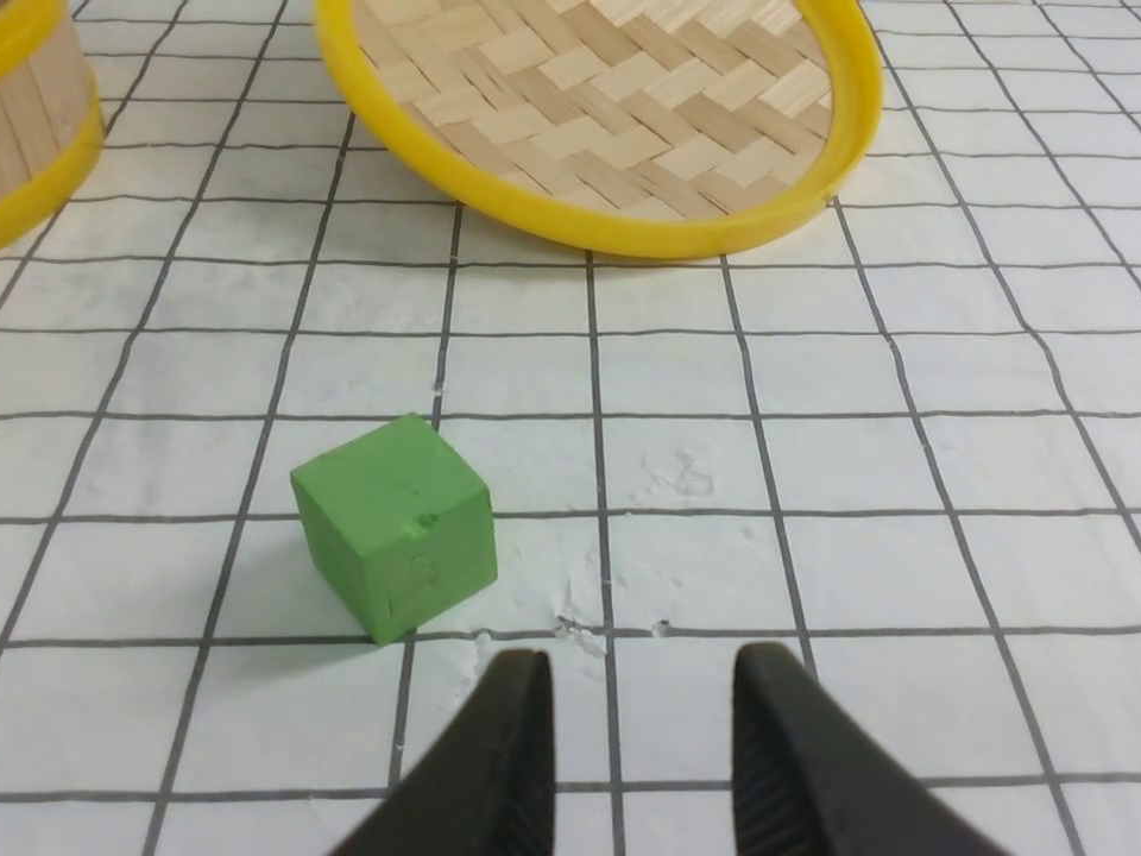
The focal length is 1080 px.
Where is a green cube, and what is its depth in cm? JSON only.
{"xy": [397, 518], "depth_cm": 24.2}
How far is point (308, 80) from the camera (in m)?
0.482
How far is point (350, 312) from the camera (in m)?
0.357
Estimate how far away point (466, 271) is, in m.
0.377
